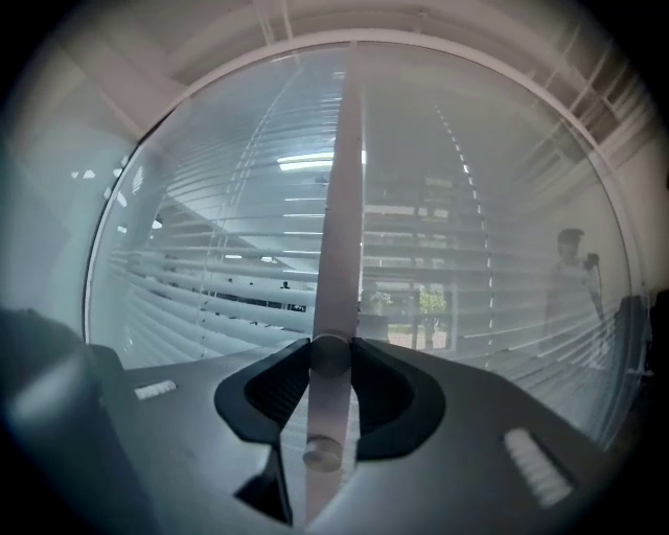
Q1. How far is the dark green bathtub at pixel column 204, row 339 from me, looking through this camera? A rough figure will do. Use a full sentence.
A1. I'd need a view that shows the dark green bathtub, and this one doesn't.

Q2. Say the depth of the small round knob at pixel column 330, row 355. A rough figure will do. Tell me briefly.
A2. It's roughly 0.10 meters from the lens.

Q3. camera to the point at column 314, row 392 distance pls
A rough figure will do. Tell me briefly.
A3. I'd estimate 0.09 meters.

